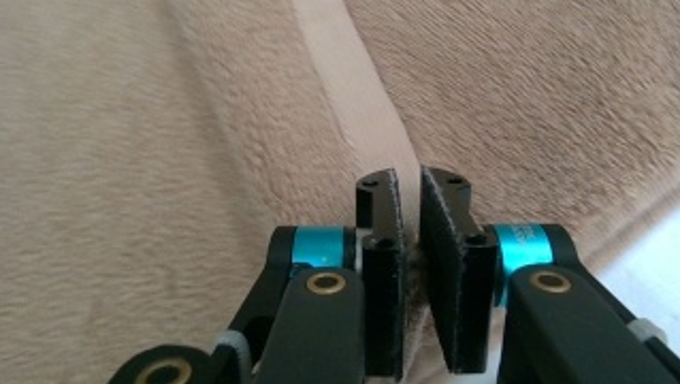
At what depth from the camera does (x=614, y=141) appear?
12.5 centimetres

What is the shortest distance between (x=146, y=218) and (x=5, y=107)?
9.1cm

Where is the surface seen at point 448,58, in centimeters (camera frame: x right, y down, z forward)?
(3.5, -4.3, 14.9)

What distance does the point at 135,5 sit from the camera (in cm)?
19.5

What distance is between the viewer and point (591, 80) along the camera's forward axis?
0.439 feet

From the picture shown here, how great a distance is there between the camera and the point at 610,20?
0.462ft

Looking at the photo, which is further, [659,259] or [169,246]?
[169,246]

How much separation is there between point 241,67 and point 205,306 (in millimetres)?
81

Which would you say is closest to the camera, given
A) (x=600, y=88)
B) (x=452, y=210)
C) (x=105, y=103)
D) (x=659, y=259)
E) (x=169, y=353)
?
(x=169, y=353)

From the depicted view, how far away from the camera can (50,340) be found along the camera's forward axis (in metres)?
0.140

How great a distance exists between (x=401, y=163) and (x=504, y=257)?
52 mm

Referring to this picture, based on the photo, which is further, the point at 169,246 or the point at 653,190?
the point at 169,246

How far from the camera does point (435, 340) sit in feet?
0.304

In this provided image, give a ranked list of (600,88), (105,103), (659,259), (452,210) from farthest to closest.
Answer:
(105,103), (600,88), (659,259), (452,210)

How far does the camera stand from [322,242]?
0.084 m

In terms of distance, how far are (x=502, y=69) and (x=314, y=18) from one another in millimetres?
68

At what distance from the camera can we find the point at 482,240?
0.257 feet

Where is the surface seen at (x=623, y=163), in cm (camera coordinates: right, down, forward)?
(7.7, -0.8, 12.2)

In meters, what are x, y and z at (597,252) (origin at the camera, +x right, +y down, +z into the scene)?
(0.065, 0.015, 0.113)

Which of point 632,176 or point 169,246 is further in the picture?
point 169,246

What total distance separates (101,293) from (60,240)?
0.027 metres

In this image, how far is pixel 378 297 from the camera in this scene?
0.262 feet

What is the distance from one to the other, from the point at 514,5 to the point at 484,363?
120 mm
